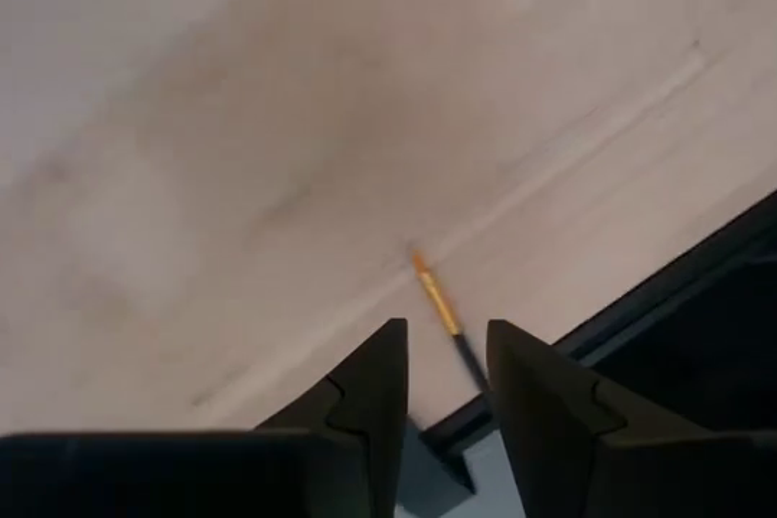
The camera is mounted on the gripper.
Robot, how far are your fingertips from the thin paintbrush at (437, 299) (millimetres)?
50 millimeters
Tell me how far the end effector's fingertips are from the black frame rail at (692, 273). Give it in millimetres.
118 millimeters
